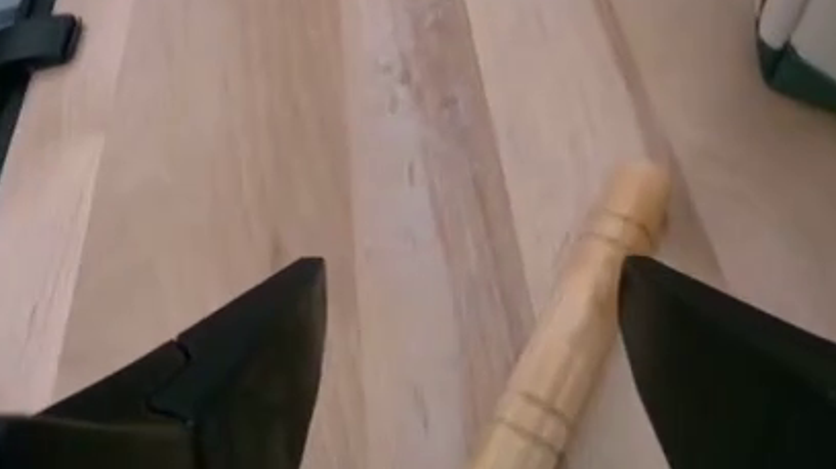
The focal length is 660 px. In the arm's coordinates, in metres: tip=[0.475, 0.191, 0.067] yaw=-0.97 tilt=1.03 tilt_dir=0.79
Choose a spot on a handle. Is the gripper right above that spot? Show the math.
Handle: at (568, 351)
Going straight down, the gripper lands at: (522, 384)
Offset right in the image ≈ 0.011 m
Offset up in the image ≈ 0.007 m
Image right, in the arm's axes = (cos(yaw), sin(yaw)) = (cos(-0.97), sin(-0.97)) = (0.565, -0.825)
Image up, in the arm's axes = (-sin(yaw), cos(yaw)) = (0.825, 0.565)
Move = offset right × image right + offset up × image up = 0.011 × (0.565, -0.825) + 0.007 × (0.825, 0.565) = (0.012, -0.005) m
Target = tip + move = (0.475, 0.191) + (0.012, -0.005) = (0.487, 0.186) m
Length of the move = √(0.012² + (-0.005)²) = 0.013 m
Lined up (within 0.02 m)? 0.013 < 0.02, so yes
